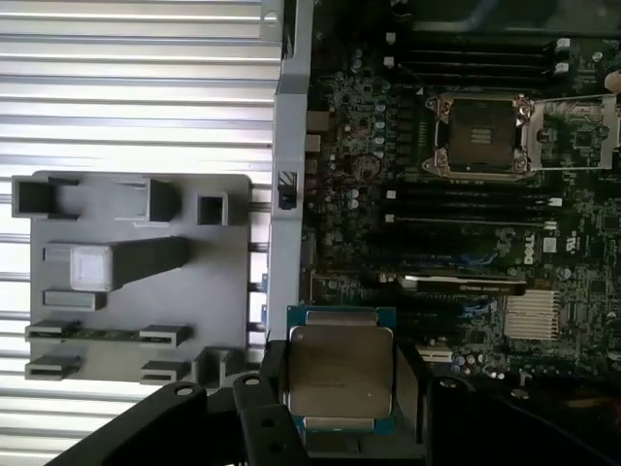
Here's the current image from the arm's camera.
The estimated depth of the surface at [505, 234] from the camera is 347 mm.
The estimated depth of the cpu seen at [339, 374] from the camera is 156 mm.
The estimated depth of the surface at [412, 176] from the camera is 345 mm.
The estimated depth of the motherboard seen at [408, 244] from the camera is 348 mm.
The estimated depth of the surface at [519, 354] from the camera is 350 mm.
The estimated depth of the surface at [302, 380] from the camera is 157 mm.
